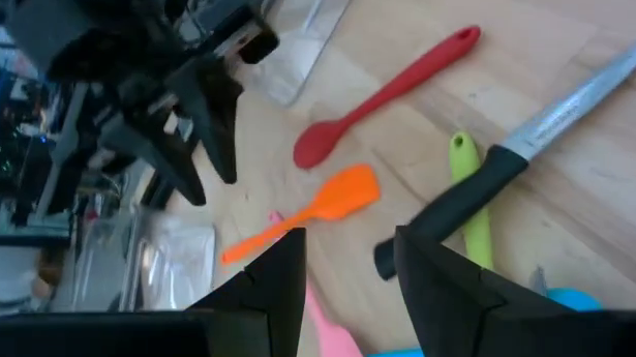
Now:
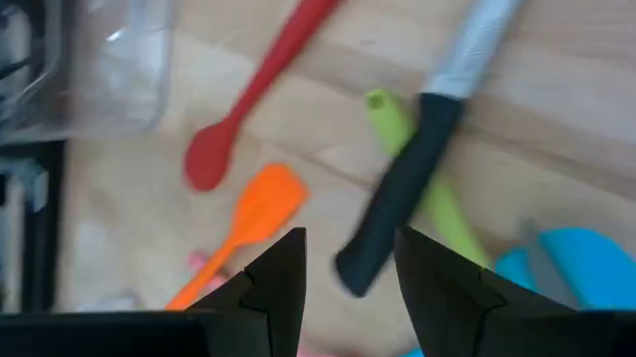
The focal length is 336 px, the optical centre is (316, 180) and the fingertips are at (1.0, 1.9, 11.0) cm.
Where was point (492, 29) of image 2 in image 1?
[571, 113]
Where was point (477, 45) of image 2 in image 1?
[554, 122]
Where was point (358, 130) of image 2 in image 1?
[436, 160]
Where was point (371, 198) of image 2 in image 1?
[421, 211]
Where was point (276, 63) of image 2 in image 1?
[396, 90]
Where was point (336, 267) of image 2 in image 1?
[374, 255]
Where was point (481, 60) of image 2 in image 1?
[553, 134]
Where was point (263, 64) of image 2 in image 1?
[385, 88]
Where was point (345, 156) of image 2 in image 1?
[419, 176]
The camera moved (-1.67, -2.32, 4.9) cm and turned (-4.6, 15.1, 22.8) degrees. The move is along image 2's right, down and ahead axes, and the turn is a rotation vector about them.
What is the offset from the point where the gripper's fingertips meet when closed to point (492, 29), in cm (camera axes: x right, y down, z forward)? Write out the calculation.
Match in image 1: (571, 113)
Lens distortion: small
With the camera's turn undone = (571, 113) rotated by (4.6, -15.1, -22.8) degrees = (415, 27)
Disparity in x = 415 - 492 = -77 px
Pixels from centre = 415 - 316 = 99 px
Depth = (focal length * move right - pixels from centre * move ahead) / disparity = (336 * (-1.67) - 99 * 4.9) / (-77) = (-561.12 - 485.1) / (-77) = -1046.22 / (-77) = 13.6 cm
Right of the camera = (x - centre x) * depth / focal length = (492 - 316) * 13.6 / 336 = 7.1 cm
Down from the camera = (y - centre y) * depth / focal length = (29 - 180) * 13.6 / 336 = -6.1 cm
Offset = (right, down, depth) - fingertips = (7.1, -6.1, 13.6) - (1.0, 1.9, 11.0) = (6.1, -8.0, 2.6) cm
Between the fingers? no
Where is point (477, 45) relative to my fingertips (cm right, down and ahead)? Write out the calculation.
Match in image 1: (554, 122)
Lens distortion: small
With the camera's turn undone = (554, 122) rotated by (4.6, -15.1, -22.8) degrees = (406, 40)
Disparity in x = 406 - 477 = -71 px
Pixels from centre = 406 - 316 = 90 px
Depth = (focal length * move right - pixels from centre * move ahead) / disparity = (336 * (-1.67) - 90 * 4.9) / (-71) = (-561.12 - 441) / (-71) = -1002.12 / (-71) = 14.1 cm
Right of the camera = (x - centre x) * depth / focal length = (477 - 316) * 14.1 / 336 = 6.8 cm
Down from the camera = (y - centre y) * depth / focal length = (45 - 180) * 14.1 / 336 = -5.7 cm
Offset = (right, down, depth) - fingertips = (6.8, -5.7, 14.1) - (1.0, 1.9, 11.0) = (5.8, -7.6, 3.1) cm
Between the fingers? no
